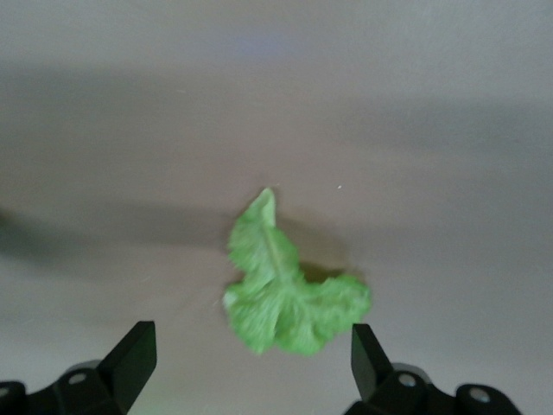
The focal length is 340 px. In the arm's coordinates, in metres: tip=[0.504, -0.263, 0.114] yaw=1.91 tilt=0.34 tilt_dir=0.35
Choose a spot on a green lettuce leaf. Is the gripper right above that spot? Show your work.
Green lettuce leaf: at (273, 307)
Spot straight below the gripper: (262, 227)
Offset right in the image ≈ 0.007 m
Offset up in the image ≈ -0.076 m
Image right, in the arm's axes = (cos(yaw), sin(yaw)) = (cos(1.91), sin(1.91)) = (-0.333, 0.943)
Image up, in the arm's axes = (-sin(yaw), cos(yaw)) = (-0.943, -0.333)
Move = offset right * image right + offset up * image up = 0.007 * (-0.333, 0.943) + (-0.076) * (-0.943, -0.333) = (0.069, 0.032) m
Goal = tip + move = (0.504, -0.263) + (0.069, 0.032) = (0.573, -0.231) m
Length of the move = sqrt(0.069^2 + 0.032^2) = 0.076 m
Lined up (within 0.02 m)? 0.076 >= 0.02, so no
